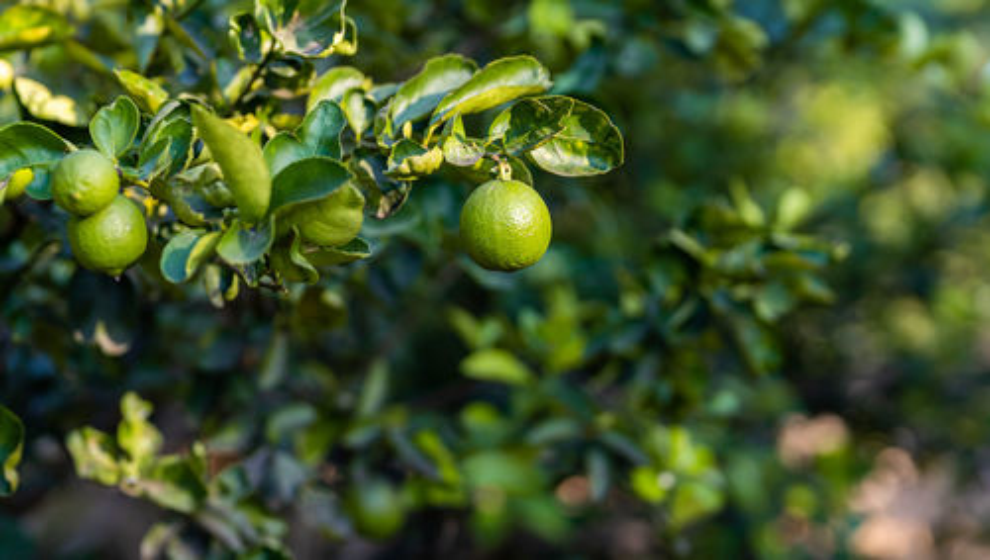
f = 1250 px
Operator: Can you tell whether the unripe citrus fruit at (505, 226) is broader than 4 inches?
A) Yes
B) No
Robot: B
